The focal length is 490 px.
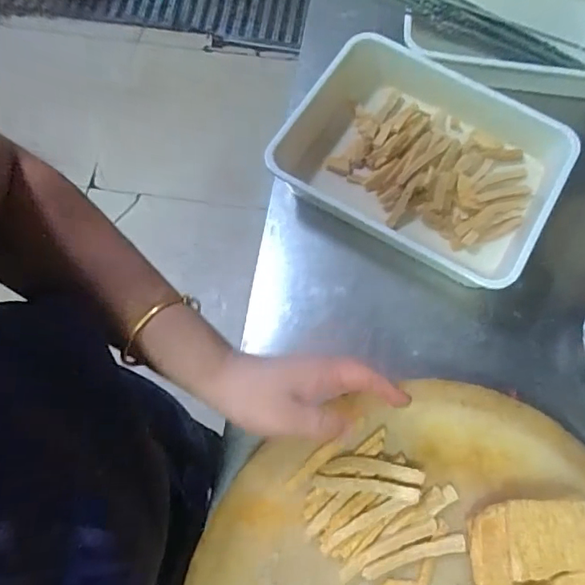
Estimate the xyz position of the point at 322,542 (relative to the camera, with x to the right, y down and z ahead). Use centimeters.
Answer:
(2.7, 21.6, 40.6)

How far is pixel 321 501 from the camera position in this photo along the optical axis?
414 millimetres

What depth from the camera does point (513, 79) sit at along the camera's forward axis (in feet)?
2.090

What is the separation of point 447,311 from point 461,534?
0.245 meters

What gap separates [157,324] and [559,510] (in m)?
0.361

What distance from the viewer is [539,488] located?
0.409 meters

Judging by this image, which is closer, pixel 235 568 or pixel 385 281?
pixel 235 568

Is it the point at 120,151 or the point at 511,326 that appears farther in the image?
the point at 120,151

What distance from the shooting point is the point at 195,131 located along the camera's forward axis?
6.247 ft

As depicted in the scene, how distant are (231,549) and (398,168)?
0.447m

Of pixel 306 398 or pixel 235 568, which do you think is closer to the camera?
pixel 306 398

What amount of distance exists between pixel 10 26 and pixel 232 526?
7.000 feet

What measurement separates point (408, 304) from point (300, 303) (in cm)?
12.3

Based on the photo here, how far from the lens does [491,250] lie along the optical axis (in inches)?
22.06

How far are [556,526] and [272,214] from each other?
445 mm

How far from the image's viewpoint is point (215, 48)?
189.2 centimetres

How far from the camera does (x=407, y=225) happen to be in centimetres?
58.5

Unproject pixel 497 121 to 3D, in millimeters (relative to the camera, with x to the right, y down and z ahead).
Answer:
(270, -223, 622)

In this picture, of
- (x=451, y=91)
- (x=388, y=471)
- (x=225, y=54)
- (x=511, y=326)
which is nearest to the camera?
(x=388, y=471)

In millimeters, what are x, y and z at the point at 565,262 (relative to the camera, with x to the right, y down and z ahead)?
(361, -40, 604)

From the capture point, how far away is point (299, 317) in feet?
1.787

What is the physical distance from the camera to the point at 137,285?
371 millimetres

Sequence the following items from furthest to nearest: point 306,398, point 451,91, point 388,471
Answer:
point 451,91, point 388,471, point 306,398
